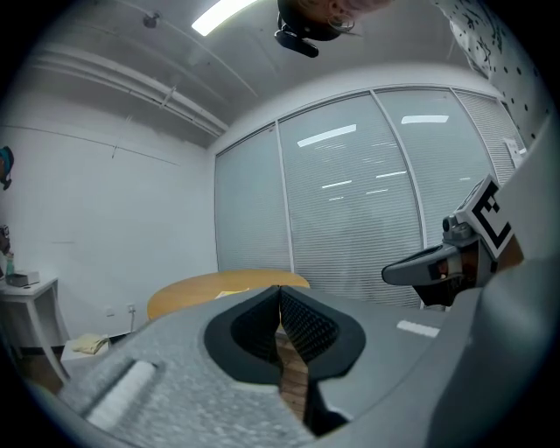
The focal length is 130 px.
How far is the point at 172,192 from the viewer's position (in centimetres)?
148.0

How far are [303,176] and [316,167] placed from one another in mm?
149

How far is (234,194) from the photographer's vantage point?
1636 mm

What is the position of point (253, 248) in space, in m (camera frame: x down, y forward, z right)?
(0.292, 1.427, -0.290)

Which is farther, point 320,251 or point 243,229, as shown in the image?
point 243,229

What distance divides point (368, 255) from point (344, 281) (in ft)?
0.965

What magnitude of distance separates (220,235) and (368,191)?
177.7 centimetres

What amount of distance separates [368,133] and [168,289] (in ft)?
6.737

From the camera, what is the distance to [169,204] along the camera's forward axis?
1.423m

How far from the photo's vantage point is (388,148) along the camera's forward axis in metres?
0.855

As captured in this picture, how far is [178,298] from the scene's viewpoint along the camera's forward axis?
568 mm

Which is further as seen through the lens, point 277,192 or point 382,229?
point 277,192

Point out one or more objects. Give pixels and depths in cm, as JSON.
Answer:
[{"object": "table", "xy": [211, 287], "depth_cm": 78.4}]

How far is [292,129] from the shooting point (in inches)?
51.34

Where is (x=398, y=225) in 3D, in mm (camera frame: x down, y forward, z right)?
(27, 816, 922)

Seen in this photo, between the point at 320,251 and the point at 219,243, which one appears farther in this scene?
the point at 219,243

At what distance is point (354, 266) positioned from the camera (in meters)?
0.952

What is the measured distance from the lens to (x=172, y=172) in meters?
1.503
